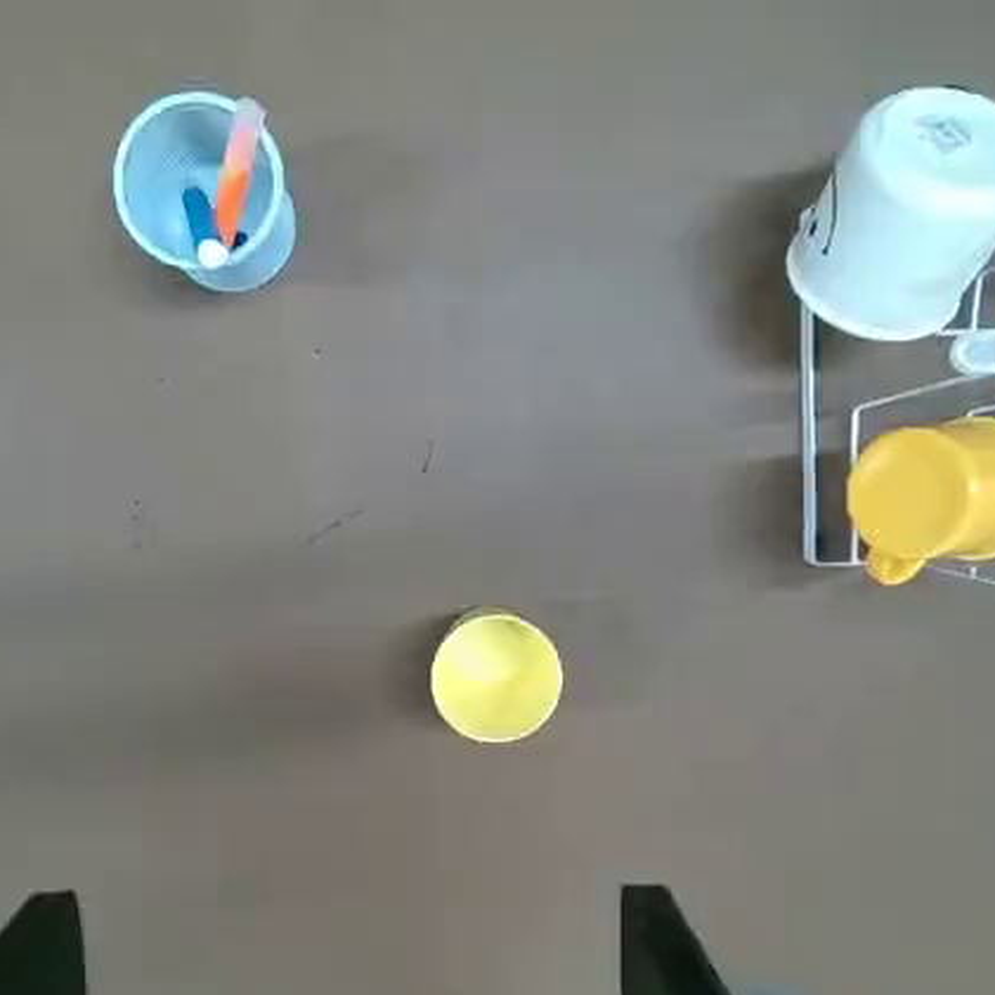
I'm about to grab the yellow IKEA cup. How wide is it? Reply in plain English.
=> Around 7.9 centimeters across.
